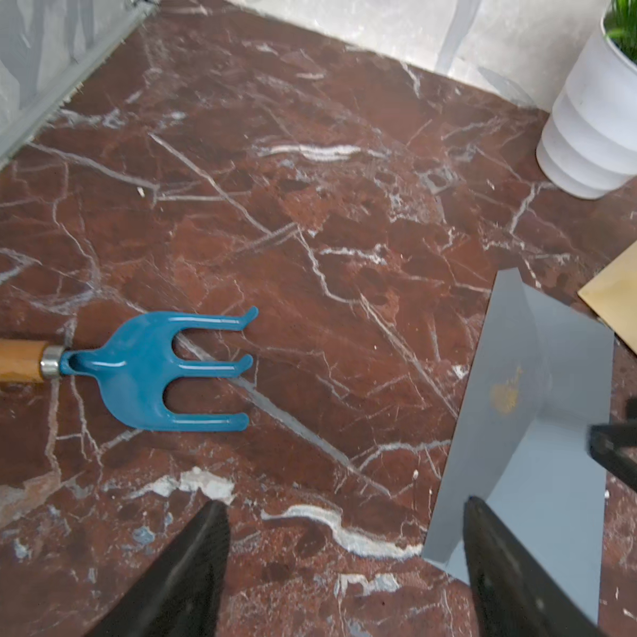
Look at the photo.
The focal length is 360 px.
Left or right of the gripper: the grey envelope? Right
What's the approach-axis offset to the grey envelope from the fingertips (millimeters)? 157 mm
